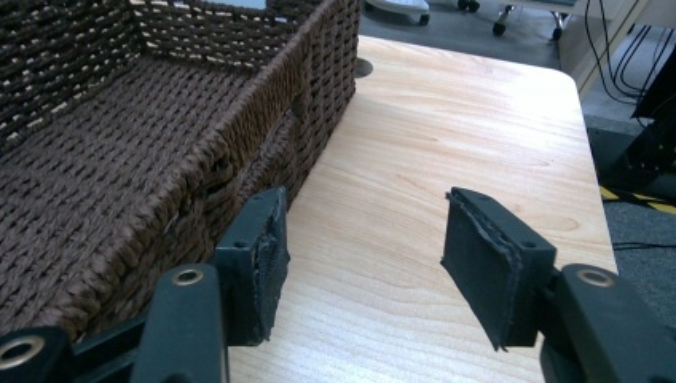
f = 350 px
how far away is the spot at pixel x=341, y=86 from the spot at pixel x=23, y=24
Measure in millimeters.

267mm.

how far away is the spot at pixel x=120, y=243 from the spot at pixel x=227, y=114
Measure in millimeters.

67mm.

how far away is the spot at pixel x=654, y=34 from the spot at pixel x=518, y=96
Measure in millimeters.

1337mm.

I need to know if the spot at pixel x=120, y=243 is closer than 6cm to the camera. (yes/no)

No.

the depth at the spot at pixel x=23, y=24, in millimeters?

284mm.

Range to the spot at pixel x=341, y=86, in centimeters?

30.9cm.

